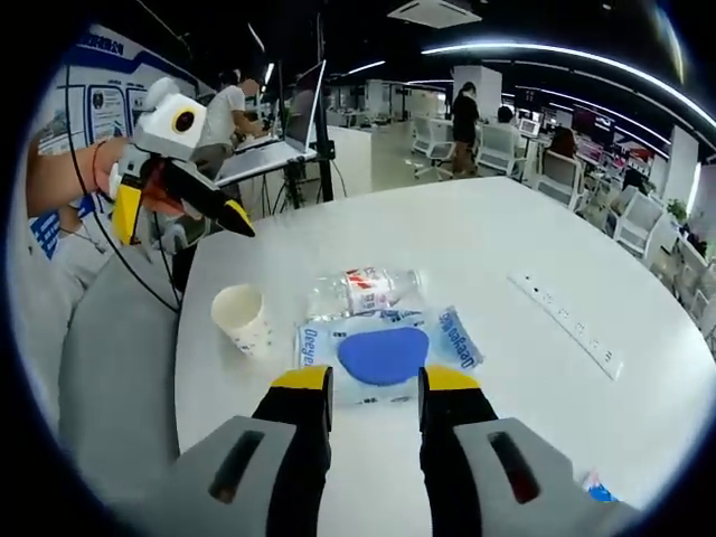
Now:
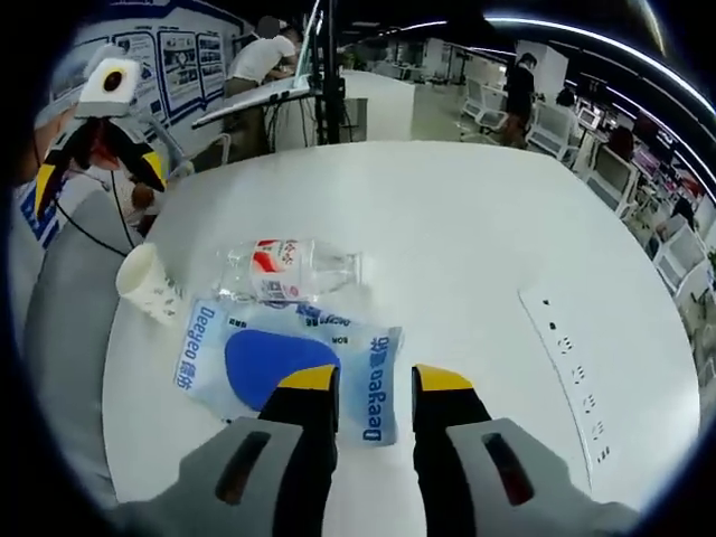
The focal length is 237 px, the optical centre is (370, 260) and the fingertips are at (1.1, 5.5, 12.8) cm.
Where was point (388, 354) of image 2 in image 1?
[454, 320]
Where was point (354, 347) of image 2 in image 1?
[429, 324]
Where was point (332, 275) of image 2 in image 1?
[407, 284]
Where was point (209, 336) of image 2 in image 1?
[320, 349]
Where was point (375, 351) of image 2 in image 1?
[443, 323]
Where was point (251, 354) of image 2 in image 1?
[364, 350]
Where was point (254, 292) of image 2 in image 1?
[350, 308]
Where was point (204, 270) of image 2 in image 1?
[288, 305]
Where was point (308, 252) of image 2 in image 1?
[383, 272]
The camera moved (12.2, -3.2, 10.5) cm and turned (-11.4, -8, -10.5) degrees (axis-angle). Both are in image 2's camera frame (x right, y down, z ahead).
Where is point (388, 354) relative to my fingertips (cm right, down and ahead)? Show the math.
In image 1: (454, 320)
Lens distortion: small
With the camera's turn undone = (454, 320) rotated by (11.4, 8, 10.5) degrees = (481, 291)
Shift in x = 481 − 388 = 93 px
Pixels from centre = 481 − 370 = 111 px
Depth = (focal length × move right − pixels from centre × move ahead) / shift = (237 × 12.2 − 111 × 10.5) / 93 = (2891.4 − 1165.5) / 93 = 1725.9 / 93 = 18.6 cm
Right of the camera ≈ 1.5 cm
Down from the camera ≈ 7.8 cm
Offset = (right, down, depth) − fingertips = (1.5, 7.8, 18.6) − (1.1, 5.5, 12.8) = (0.4, 2.3, 5.8) cm
Between the fingers? no
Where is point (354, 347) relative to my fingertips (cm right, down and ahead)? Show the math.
In image 1: (429, 324)
Lens distortion: small
With the camera's turn undone = (429, 324) rotated by (11.4, 8, 10.5) degrees = (454, 290)
Shift in x = 454 − 354 = 100 px
Pixels from centre = 454 − 370 = 84 px
Depth = (focal length × move right − pixels from centre × move ahead) / shift = (237 × 12.2 − 84 × 10.5) / 100 = (2891.4 − 882) / 100 = 2009.4 / 100 = 20.1 cm
Right of the camera ≈ -1.5 cm
Down from the camera ≈ 7.8 cm
Offset = (right, down, depth) − fingertips = (-1.5, 7.8, 20.1) − (1.1, 5.5, 12.8) = (-2.6, 2.3, 7.3) cm
Between the fingers? no
